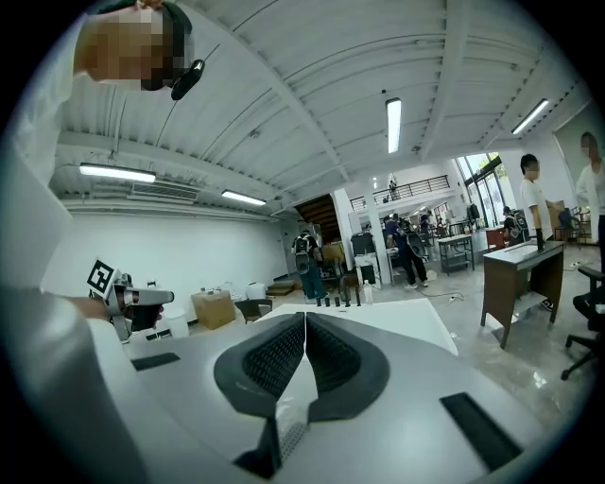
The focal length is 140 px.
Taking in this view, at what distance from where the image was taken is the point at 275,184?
3357 mm

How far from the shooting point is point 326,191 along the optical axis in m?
3.716

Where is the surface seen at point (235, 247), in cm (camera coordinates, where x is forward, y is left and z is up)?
(396.2, 203.3, -13.3)

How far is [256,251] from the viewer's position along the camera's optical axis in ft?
15.219

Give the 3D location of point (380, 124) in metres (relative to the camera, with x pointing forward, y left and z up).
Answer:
(1.749, -1.222, 1.916)

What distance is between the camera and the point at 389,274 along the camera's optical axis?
9.590 ft

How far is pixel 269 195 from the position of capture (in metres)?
3.424

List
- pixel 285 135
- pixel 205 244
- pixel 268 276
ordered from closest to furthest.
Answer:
pixel 285 135
pixel 205 244
pixel 268 276

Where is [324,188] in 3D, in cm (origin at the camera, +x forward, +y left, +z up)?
(366.1, -53.4, 145.2)

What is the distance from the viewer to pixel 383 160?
2.892 metres

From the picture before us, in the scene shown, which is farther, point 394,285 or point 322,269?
point 322,269

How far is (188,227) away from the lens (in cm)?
284.4

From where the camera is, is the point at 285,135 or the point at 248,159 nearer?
the point at 285,135

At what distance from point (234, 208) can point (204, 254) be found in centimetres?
161.9

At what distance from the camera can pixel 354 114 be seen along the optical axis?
1.573 m

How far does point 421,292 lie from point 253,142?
371.4 cm

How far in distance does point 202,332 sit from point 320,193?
424.3cm

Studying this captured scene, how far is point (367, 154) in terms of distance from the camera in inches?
102.78

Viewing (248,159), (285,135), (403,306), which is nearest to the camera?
(403,306)

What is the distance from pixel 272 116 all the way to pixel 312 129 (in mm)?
549

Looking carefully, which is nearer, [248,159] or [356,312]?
[356,312]

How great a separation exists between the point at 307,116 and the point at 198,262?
11.799 ft

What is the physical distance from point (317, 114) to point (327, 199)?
9.567 ft
